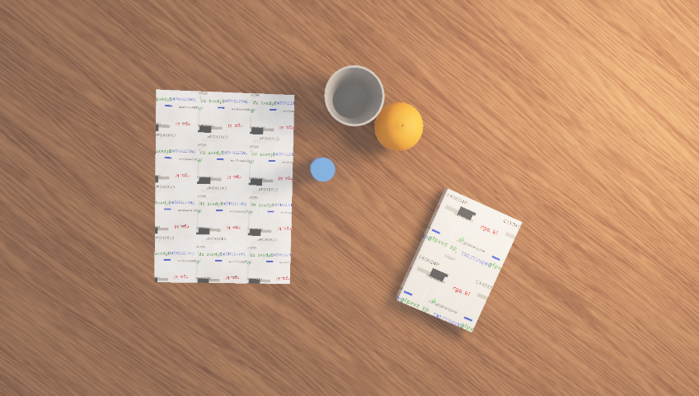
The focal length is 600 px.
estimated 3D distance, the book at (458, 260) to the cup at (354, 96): 30.7 centimetres
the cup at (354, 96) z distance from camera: 93.7 centimetres
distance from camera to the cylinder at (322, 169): 87.0 centimetres
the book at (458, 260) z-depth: 95.4 centimetres
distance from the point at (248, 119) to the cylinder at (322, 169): 15.4 centimetres
